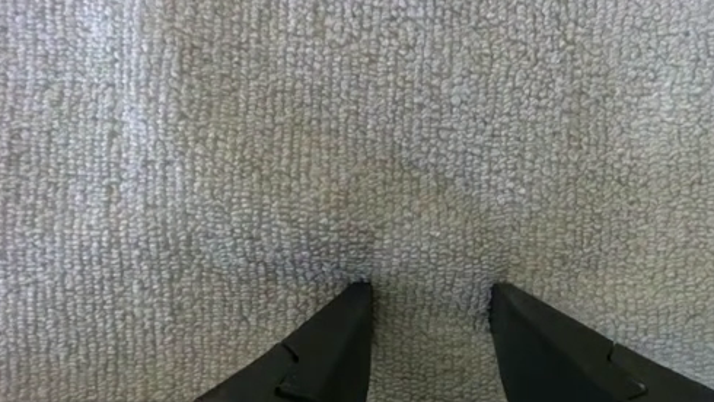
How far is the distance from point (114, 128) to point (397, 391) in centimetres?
8.4

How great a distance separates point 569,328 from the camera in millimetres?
77

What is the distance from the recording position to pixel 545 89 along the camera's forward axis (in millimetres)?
100

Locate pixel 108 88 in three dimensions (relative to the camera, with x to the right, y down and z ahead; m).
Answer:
(-0.052, -0.024, 0.105)

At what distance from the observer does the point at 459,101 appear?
0.10 metres

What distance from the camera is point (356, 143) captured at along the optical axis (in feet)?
0.34

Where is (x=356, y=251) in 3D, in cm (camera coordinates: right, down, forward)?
(0.0, 1.1, 10.3)

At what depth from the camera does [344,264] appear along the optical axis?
10.4 cm

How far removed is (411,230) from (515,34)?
0.05 meters

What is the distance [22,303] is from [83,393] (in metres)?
0.02

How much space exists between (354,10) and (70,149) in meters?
0.07

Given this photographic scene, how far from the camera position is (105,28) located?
0.10 meters

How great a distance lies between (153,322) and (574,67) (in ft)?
0.35

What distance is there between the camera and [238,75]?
102 millimetres

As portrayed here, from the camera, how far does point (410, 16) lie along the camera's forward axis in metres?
0.10

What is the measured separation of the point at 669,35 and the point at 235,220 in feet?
0.34

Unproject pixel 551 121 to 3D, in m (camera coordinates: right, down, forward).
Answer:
(0.042, -0.017, 0.100)

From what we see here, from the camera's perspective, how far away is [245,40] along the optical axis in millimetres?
102
